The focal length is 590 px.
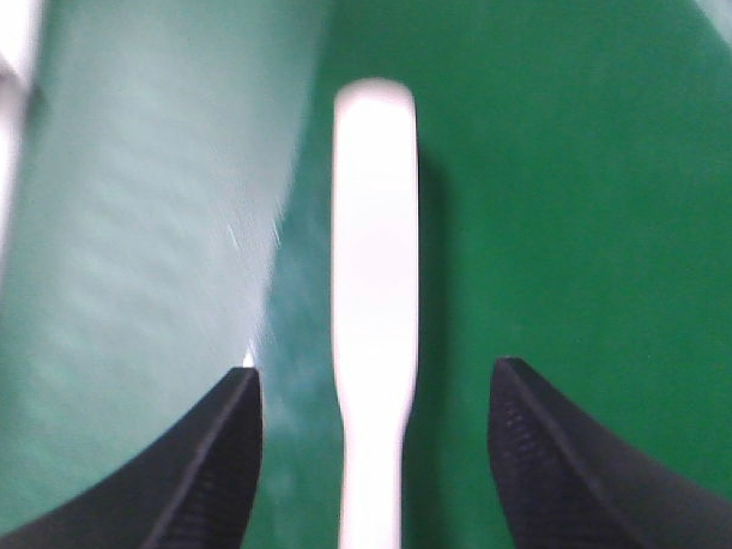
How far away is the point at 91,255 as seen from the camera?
0.336 m

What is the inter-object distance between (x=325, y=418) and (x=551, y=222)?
0.162 meters

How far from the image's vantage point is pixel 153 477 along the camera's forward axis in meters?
0.078

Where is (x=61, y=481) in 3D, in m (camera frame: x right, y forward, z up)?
(-0.156, 0.310, -0.106)

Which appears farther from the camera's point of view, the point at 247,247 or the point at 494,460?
the point at 247,247

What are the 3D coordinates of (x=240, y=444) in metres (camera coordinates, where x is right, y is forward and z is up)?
(-0.022, 0.104, -0.029)

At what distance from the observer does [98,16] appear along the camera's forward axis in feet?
1.212

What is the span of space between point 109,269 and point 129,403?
75mm

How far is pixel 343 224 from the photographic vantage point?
27.8 cm

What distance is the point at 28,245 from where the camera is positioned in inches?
13.36

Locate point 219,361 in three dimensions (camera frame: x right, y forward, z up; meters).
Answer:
(-0.078, 0.319, -0.046)

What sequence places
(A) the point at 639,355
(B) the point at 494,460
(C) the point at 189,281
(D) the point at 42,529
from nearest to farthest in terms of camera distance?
(D) the point at 42,529 < (B) the point at 494,460 < (A) the point at 639,355 < (C) the point at 189,281

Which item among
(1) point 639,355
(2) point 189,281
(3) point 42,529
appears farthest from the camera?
(2) point 189,281

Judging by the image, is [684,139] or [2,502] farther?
[684,139]

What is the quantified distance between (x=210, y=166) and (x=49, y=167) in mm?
94

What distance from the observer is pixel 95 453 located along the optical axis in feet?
1.026

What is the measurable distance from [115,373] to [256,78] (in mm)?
188

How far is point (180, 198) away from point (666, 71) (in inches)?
11.47

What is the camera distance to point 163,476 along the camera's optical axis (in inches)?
3.10

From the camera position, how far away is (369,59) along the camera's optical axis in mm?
354

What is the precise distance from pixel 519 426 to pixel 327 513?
0.740 ft

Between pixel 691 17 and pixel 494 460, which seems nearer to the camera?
pixel 494 460

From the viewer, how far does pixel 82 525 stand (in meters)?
0.067
